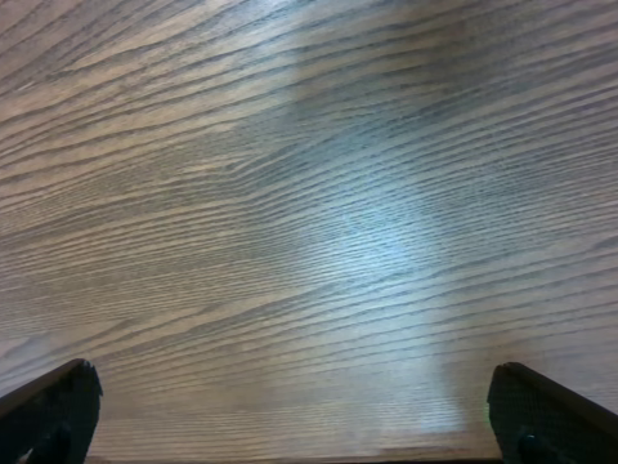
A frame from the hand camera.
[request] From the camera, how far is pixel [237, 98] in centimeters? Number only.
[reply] 19.7
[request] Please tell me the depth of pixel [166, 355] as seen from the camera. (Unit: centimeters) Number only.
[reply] 32.4
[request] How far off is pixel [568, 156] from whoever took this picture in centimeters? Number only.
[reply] 19.0
